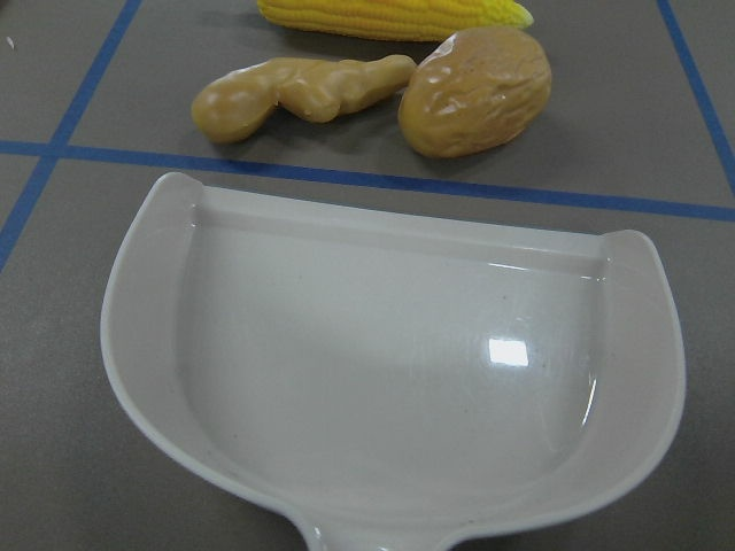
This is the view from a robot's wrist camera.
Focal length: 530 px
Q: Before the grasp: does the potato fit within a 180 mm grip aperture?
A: Yes.
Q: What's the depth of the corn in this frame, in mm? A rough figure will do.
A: Roughly 344 mm.
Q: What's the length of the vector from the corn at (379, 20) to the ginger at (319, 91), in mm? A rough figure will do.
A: Just about 83 mm.
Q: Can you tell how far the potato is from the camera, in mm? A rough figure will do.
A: It's roughly 274 mm from the lens.
